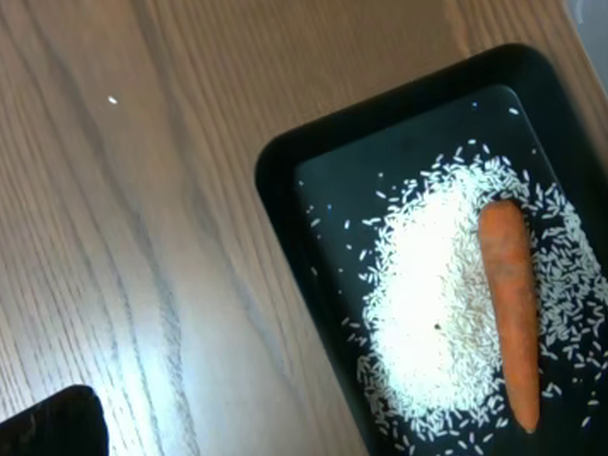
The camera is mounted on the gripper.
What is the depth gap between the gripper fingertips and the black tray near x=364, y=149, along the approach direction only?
266 millimetres.
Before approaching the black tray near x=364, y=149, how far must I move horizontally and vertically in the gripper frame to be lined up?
Right by 1 millimetre / down by 44 millimetres.
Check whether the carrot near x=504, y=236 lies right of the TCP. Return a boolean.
True
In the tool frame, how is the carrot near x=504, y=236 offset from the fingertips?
It's 83 millimetres to the right, 81 millimetres down and 217 millimetres forward in the gripper's frame.
